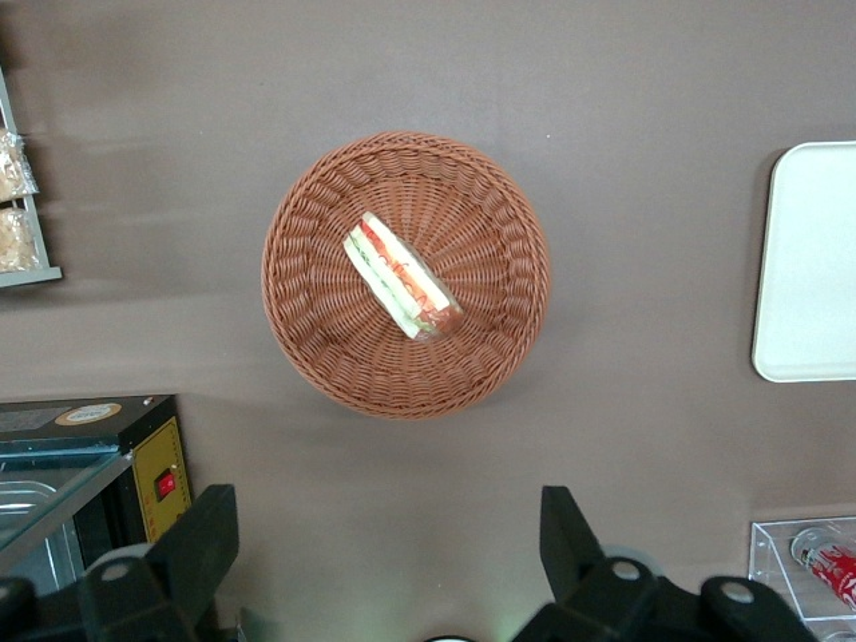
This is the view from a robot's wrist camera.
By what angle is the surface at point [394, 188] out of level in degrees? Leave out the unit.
1

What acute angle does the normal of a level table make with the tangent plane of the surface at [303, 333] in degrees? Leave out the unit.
30

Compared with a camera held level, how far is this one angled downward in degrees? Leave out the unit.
78

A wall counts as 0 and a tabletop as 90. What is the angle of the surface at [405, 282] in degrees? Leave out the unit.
48

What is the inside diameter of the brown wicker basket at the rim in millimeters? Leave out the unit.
272

